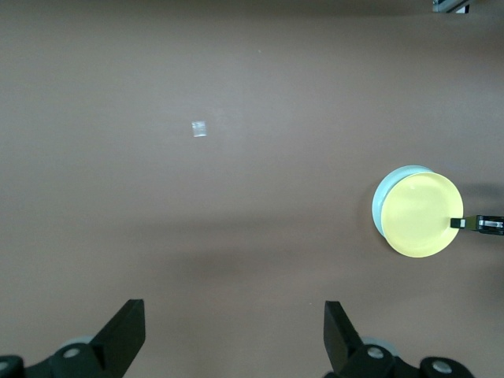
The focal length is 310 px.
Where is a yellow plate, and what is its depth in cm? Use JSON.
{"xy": [420, 205], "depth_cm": 64.8}
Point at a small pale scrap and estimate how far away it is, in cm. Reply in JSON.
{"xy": [198, 126], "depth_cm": 61.2}
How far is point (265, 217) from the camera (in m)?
0.65
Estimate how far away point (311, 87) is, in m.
0.62
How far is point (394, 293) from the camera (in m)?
0.70
